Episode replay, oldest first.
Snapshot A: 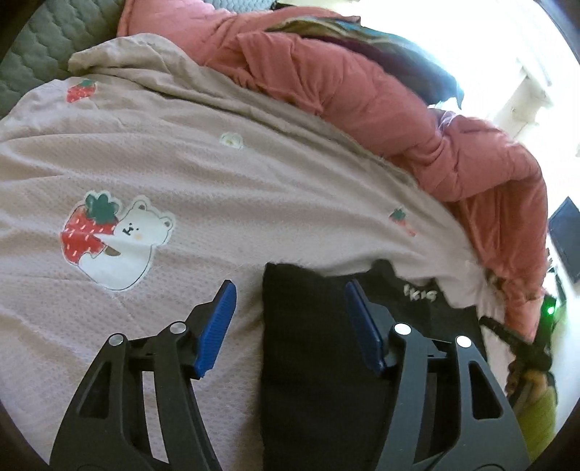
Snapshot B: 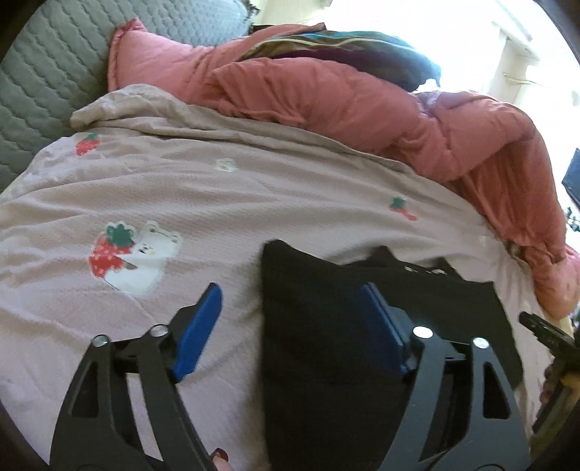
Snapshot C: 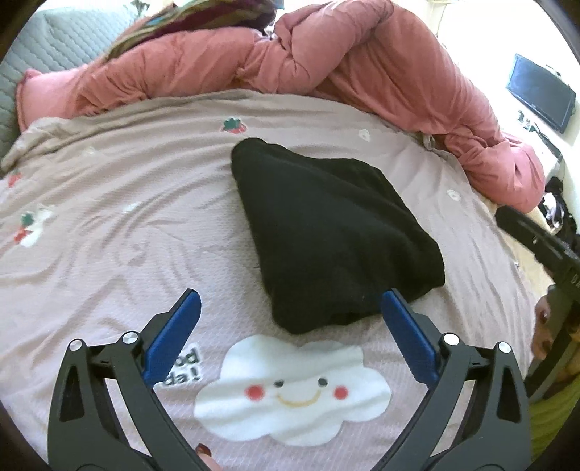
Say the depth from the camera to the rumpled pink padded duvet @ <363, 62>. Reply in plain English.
From where the picture was taken, the rumpled pink padded duvet @ <363, 62> is about 43.3 cm away.
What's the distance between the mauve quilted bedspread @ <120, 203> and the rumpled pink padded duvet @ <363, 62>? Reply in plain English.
The vector from the mauve quilted bedspread @ <120, 203> to the rumpled pink padded duvet @ <363, 62> has a length of 61.2 cm.
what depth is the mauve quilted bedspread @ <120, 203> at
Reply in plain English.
The camera's distance to the mauve quilted bedspread @ <120, 203> comes out to 23.5 cm.
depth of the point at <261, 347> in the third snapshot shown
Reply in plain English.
The point at <261, 347> in the third snapshot shown lies at roughly 15.9 cm from the camera.
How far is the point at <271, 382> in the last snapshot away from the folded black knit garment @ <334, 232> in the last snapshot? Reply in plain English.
The folded black knit garment @ <334, 232> in the last snapshot lies at a distance from the point at <271, 382> in the last snapshot of about 12.5 cm.
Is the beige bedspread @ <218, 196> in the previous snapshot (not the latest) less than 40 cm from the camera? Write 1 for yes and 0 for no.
1
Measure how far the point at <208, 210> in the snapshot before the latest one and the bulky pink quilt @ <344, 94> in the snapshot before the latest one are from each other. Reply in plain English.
The direct distance between the point at <208, 210> in the snapshot before the latest one and the bulky pink quilt @ <344, 94> in the snapshot before the latest one works out to 34.4 cm.
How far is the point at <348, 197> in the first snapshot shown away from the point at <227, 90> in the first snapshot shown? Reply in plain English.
In the real scene, the point at <348, 197> in the first snapshot shown and the point at <227, 90> in the first snapshot shown are separated by 26.4 cm, point to point.
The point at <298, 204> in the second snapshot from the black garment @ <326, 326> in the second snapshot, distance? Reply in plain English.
Taking depth into account, the point at <298, 204> in the second snapshot and the black garment @ <326, 326> in the second snapshot are 16.0 cm apart.
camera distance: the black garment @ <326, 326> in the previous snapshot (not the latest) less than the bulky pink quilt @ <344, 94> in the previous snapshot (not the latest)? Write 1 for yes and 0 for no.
1
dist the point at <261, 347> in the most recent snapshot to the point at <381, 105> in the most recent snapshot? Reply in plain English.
The point at <261, 347> in the most recent snapshot and the point at <381, 105> in the most recent snapshot are 60.2 cm apart.
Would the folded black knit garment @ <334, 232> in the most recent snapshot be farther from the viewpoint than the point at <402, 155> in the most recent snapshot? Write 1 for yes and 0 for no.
0
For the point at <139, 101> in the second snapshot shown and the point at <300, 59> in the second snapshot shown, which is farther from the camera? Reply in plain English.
Of the point at <139, 101> in the second snapshot shown and the point at <300, 59> in the second snapshot shown, the one with the larger depth is the point at <300, 59> in the second snapshot shown.
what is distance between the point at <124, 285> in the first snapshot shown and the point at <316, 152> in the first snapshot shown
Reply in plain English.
Taking depth into account, the point at <124, 285> in the first snapshot shown and the point at <316, 152> in the first snapshot shown are 32.5 cm apart.
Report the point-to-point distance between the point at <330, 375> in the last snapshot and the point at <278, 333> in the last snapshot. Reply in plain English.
The point at <330, 375> in the last snapshot and the point at <278, 333> in the last snapshot sit about 5.6 cm from each other.
